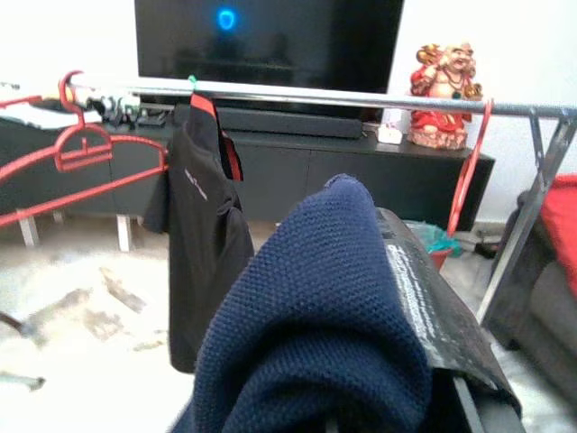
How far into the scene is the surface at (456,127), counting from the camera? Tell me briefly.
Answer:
I'd estimate 63.2 inches.
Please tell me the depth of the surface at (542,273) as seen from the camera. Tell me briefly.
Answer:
Estimated at 41.6 inches.
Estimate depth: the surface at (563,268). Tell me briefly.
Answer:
Around 38.8 inches.
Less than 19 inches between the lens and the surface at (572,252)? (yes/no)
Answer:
No.
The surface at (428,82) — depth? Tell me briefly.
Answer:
About 59.4 inches from the camera.
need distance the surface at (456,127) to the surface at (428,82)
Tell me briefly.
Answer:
Approximately 9.8 inches.
